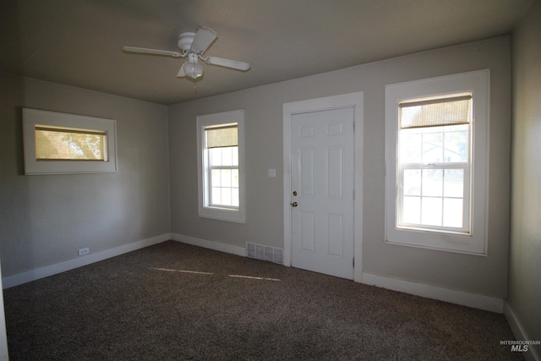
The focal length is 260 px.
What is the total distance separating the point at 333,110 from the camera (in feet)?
10.8

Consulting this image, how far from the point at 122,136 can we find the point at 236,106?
195cm

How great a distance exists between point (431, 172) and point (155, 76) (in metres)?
3.43

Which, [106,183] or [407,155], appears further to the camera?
[106,183]

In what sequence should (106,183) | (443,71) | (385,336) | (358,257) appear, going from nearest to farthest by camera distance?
1. (385,336)
2. (443,71)
3. (358,257)
4. (106,183)

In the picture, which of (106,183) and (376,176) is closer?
(376,176)

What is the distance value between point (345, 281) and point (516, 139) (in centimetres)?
218

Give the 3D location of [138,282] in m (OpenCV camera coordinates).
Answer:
(-1.61, 1.25, 3.21)

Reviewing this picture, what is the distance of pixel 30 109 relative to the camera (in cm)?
328

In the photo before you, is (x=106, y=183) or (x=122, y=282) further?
(x=106, y=183)

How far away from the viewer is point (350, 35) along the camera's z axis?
2.35 metres

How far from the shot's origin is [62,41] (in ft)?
7.87

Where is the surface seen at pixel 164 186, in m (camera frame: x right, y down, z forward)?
(-2.00, 0.11, 4.97)

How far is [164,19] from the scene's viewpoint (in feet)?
6.86

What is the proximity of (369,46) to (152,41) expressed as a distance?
208 centimetres

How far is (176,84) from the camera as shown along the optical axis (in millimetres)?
3693

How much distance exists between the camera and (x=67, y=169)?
11.9 feet

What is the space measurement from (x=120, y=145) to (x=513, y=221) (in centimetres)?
505

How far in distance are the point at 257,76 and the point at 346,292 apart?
2.82m

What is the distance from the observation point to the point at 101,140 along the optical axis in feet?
13.3

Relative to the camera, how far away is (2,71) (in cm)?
308

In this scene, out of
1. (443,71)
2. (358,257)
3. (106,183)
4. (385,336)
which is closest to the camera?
(385,336)

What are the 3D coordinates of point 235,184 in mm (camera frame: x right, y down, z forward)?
(-572, 69, 4289)
